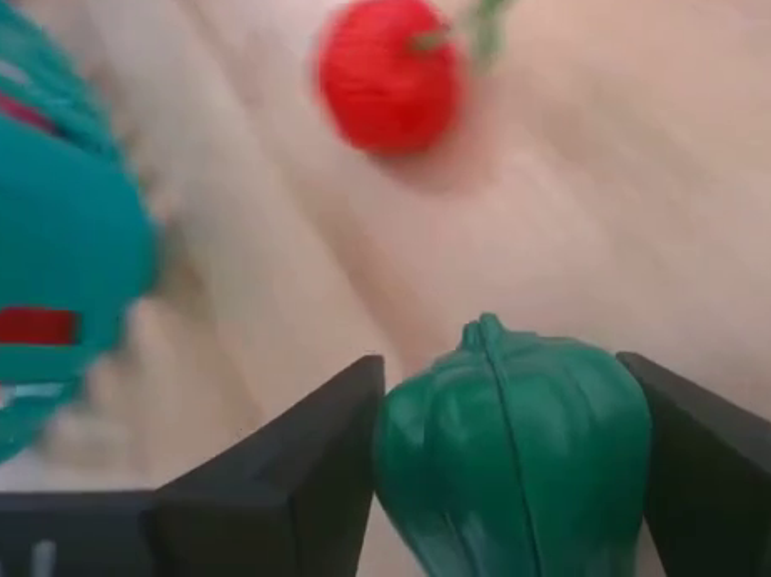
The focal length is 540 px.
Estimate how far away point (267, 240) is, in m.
0.173
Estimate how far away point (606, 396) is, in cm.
8.1
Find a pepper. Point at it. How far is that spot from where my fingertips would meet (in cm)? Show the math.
Where the fingertips would meet: at (504, 370), depth: about 10.9 cm
Pepper: at (509, 449), depth: about 7.3 cm
Ahead = object depth - fingertip depth = 7.3 - 10.9 = -3.6 cm
Right of the fingertips: about -0.3 cm
Down from the fingertips: about 0.5 cm
Total distance = sqrt(ahead^2 + right^2 + down^2) = sqrt((-3.6)^2 + (-0.3)^2 + 0.5^2) = 3.6 cm
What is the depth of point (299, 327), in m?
0.159
